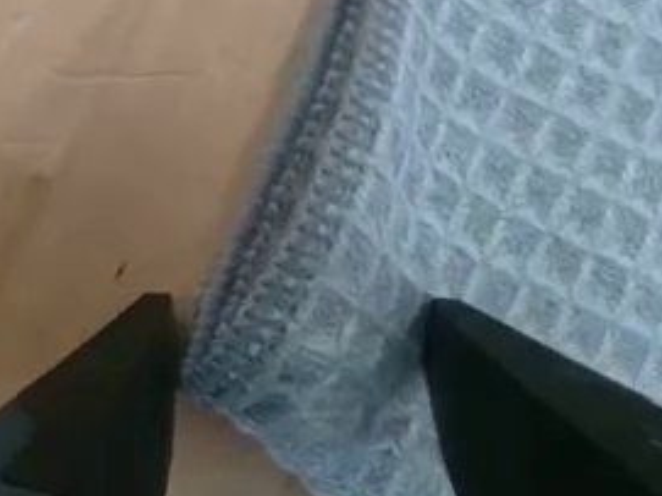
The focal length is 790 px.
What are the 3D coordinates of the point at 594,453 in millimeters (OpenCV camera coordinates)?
(21, 16, 68)

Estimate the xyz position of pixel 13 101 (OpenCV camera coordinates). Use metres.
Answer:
(-0.041, -0.019, 0.097)

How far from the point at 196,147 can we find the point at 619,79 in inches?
2.46

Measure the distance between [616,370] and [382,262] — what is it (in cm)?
4.0

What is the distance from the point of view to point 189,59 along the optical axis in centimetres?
10.3

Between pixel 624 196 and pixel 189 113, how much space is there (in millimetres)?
64

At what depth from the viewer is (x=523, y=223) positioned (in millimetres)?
117

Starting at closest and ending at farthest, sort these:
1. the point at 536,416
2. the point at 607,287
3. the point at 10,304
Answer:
the point at 536,416
the point at 10,304
the point at 607,287

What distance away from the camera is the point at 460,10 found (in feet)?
0.369

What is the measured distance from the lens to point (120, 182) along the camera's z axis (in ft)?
0.333

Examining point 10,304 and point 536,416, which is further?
point 10,304

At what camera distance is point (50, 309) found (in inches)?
3.92

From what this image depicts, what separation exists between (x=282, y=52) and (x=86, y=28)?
26 mm

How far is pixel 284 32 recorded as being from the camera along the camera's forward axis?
0.107m

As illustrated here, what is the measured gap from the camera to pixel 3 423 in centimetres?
6.7

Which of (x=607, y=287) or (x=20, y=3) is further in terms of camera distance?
(x=607, y=287)

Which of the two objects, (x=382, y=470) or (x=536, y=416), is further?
(x=382, y=470)

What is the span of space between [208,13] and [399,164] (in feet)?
0.108

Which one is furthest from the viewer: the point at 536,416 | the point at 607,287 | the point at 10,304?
the point at 607,287

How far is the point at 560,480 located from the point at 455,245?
0.045 m

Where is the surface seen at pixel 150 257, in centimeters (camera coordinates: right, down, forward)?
(-2.4, 0.1, 10.3)

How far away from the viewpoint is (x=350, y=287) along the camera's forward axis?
0.349 ft

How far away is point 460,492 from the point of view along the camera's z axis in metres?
0.097
